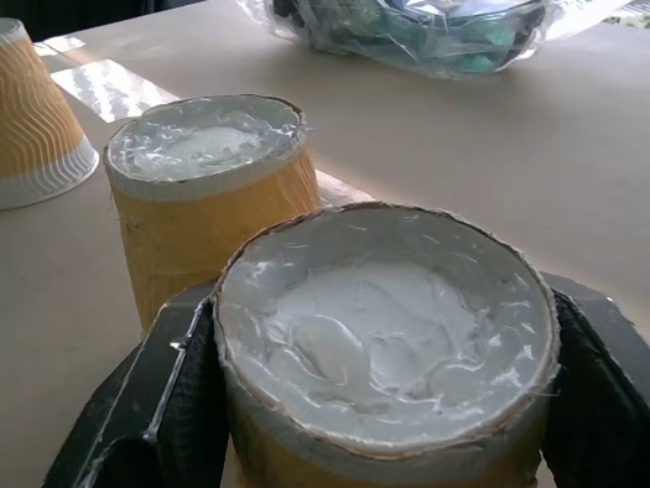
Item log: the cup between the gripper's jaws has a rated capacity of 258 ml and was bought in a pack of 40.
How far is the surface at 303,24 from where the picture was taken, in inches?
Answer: 16.9 inches
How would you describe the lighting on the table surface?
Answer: Dim, with bright sunlit patches
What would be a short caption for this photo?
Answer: Gripper holding an upturned paper cup
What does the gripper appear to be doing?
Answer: It seems to be grasping or placing a cup on the table, near other similar cups.
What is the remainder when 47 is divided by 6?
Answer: The remainder is 5, because 6 times 7 is 42.
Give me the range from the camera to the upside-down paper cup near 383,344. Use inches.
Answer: 2.9 inches
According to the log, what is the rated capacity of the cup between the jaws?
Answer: The cup's rated capacity is 258 ml.
